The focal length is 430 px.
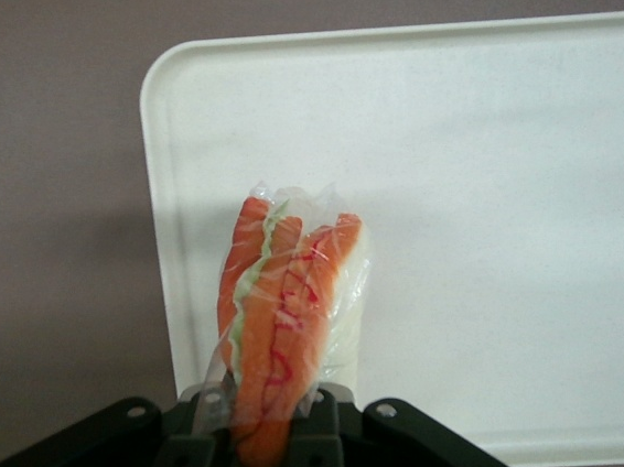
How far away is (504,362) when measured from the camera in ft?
0.884

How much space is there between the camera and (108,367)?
0.272 m

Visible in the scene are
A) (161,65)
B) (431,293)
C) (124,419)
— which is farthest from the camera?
(431,293)

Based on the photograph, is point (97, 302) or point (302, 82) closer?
point (302, 82)

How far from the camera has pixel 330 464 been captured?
8.6cm

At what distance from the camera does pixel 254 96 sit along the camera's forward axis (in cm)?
23.9

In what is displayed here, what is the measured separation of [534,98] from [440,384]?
0.181 meters

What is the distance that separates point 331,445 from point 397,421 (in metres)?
0.022

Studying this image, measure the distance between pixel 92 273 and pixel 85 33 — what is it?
13.9 cm

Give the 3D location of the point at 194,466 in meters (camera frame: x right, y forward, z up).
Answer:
(-0.023, 0.085, -0.046)

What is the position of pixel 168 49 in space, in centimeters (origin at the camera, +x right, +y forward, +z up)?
(-8.1, 23.6, 10.3)

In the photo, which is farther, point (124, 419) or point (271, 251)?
point (271, 251)

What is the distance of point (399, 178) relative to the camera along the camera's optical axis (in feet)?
0.814

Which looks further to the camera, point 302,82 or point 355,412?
point 302,82

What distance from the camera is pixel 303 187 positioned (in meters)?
0.249

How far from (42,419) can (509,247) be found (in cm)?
31.7

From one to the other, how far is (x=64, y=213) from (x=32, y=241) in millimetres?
28

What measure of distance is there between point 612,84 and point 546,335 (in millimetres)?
151

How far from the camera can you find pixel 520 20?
0.751 feet

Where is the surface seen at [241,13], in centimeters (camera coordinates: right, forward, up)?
(-3.9, 23.3, 12.1)

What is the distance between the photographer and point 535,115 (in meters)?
0.241

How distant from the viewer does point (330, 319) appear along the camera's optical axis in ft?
0.460

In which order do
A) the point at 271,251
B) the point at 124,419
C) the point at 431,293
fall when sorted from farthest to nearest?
the point at 431,293 → the point at 271,251 → the point at 124,419
